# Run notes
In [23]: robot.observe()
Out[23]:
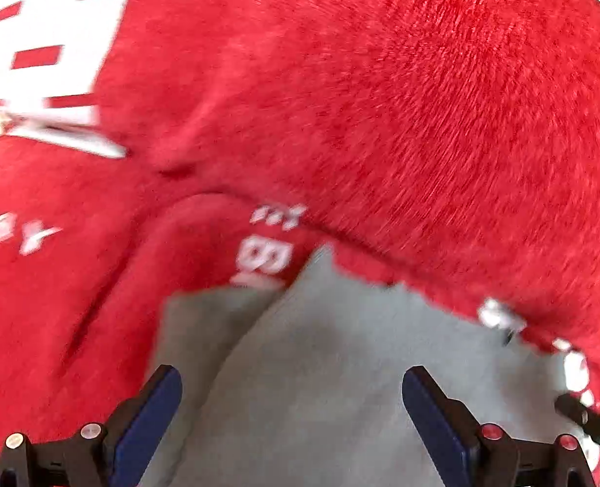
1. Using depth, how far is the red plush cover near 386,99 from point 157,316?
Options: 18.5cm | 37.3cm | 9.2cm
18.5cm
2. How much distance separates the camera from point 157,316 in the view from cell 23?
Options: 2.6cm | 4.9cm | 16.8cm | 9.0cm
16.8cm
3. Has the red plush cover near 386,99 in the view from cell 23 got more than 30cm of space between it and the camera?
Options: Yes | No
No
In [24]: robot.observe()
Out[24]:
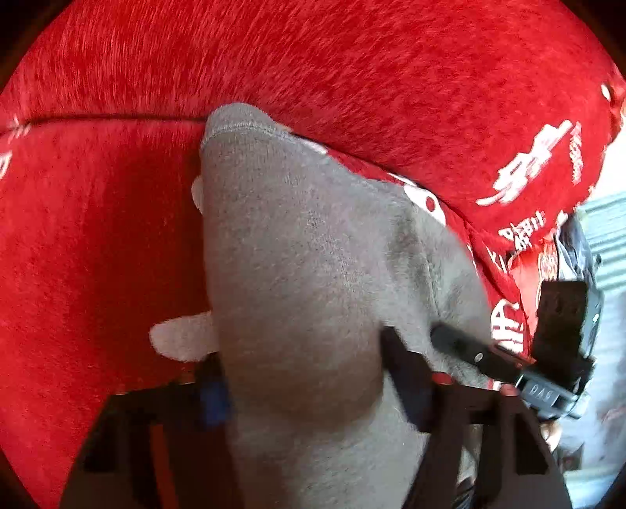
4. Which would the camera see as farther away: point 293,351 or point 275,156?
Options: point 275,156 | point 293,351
point 275,156
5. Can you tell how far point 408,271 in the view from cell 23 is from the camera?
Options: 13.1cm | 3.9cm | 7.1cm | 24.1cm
24.1cm
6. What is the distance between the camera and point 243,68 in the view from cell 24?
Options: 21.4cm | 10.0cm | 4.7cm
10.0cm
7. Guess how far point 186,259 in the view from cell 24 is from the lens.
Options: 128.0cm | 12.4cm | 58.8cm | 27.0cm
12.4cm
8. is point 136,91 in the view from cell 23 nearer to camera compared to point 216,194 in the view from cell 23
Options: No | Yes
Yes
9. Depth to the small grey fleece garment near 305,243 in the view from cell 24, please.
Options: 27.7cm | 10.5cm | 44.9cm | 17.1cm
10.5cm
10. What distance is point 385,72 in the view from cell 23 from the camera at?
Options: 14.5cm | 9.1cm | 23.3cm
14.5cm
